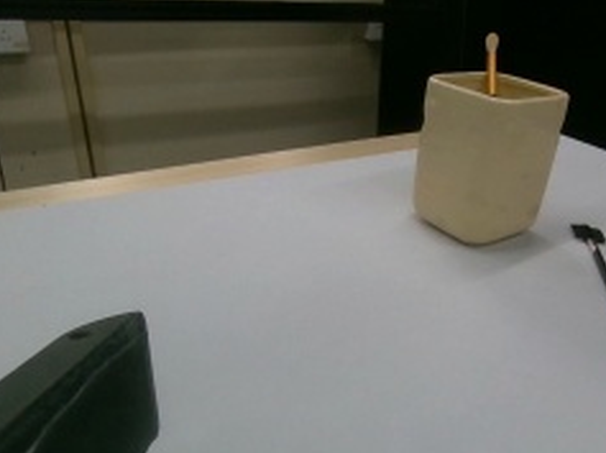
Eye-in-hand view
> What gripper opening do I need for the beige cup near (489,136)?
approx. 9.7 cm
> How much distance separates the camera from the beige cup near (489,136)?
approx. 37.6 cm
